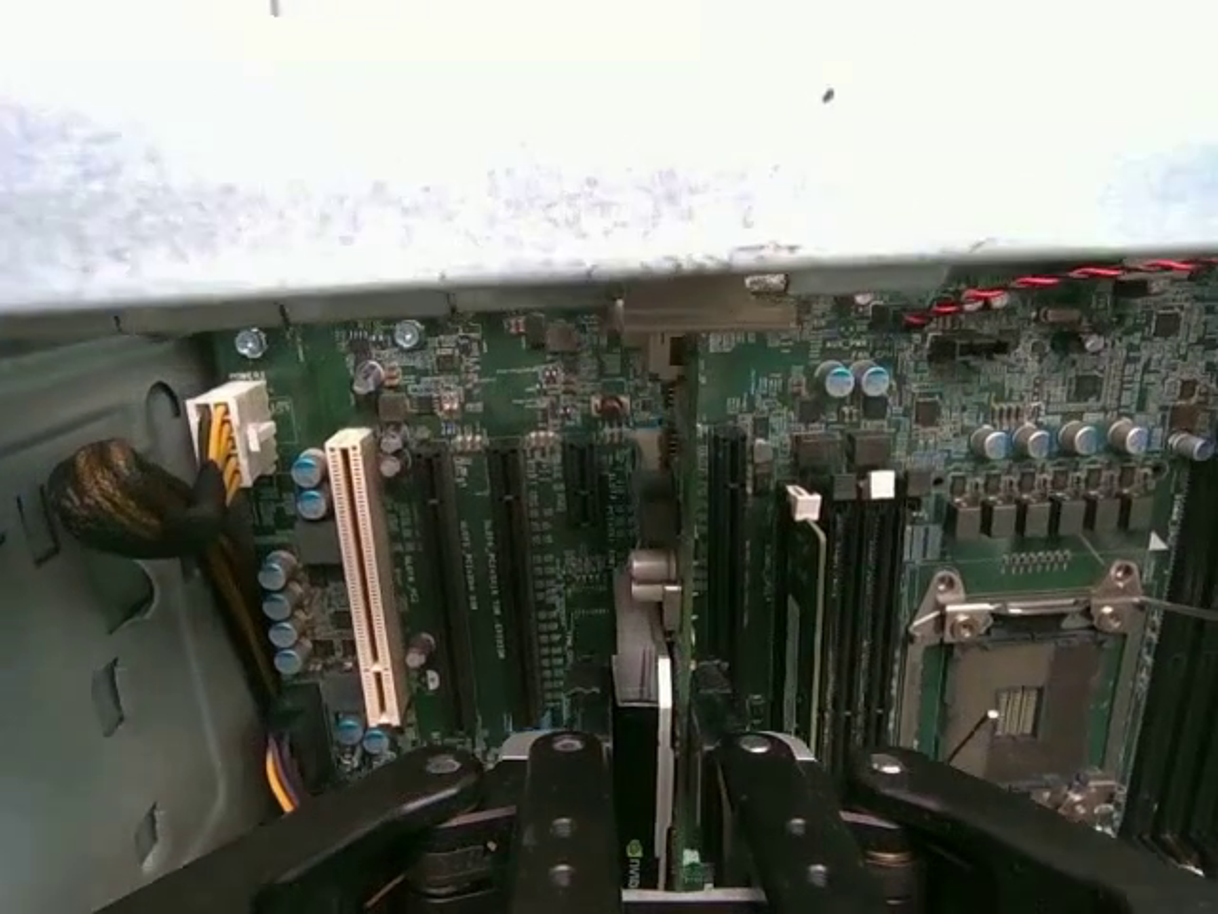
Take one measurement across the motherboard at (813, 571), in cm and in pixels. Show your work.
Actual size ≈ 27.5 cm
Edges: (265, 624), (1178, 537)
Size in pixels = √((1178 − 265)² + (624 − 537)²) = 917 px
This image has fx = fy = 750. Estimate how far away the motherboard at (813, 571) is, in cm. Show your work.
Depth = focal length × actual size ÷ size in pixels = 750 × 27.5 ÷ 917 = 22.5 cm
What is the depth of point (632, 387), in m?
0.206
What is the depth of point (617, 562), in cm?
22.1
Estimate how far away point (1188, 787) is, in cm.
25.0
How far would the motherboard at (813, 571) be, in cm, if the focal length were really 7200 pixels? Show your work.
Depth = focal length × actual size ÷ size in pixels = 7200 × 27.5 ÷ 917 = 215.9 cm
